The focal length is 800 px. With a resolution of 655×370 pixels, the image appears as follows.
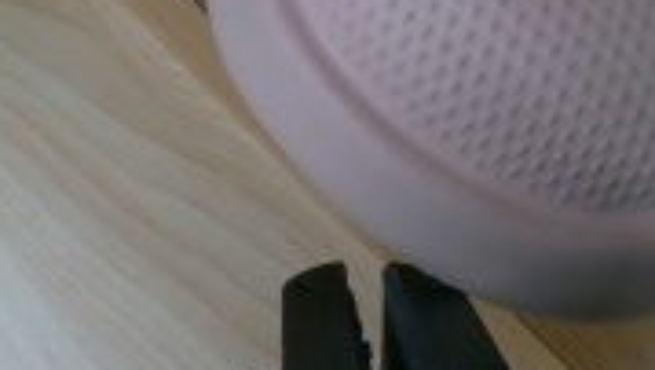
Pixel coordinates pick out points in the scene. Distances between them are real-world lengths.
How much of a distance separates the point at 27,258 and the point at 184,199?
66 mm

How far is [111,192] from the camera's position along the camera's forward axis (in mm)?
311

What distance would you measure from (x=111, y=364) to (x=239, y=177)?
0.285 feet

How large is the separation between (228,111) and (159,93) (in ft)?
0.095

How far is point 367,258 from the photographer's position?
0.305 m

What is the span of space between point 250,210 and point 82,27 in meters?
0.103

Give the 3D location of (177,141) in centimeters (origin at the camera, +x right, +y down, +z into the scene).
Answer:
(-5.9, -1.7, 31.6)

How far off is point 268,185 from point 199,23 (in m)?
0.072

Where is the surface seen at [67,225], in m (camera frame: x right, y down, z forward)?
(-0.102, 0.016, 0.308)

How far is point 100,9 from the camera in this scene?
0.330 m

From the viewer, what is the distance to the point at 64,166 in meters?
0.314

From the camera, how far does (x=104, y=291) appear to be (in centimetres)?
30.2

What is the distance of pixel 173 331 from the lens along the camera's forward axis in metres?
0.298

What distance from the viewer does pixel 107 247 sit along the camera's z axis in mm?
306

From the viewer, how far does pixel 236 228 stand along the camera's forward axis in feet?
1.008

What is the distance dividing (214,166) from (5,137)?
0.279 feet

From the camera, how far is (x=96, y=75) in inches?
12.73

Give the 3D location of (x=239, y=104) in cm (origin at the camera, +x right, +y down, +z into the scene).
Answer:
(-3.5, -3.1, 32.0)
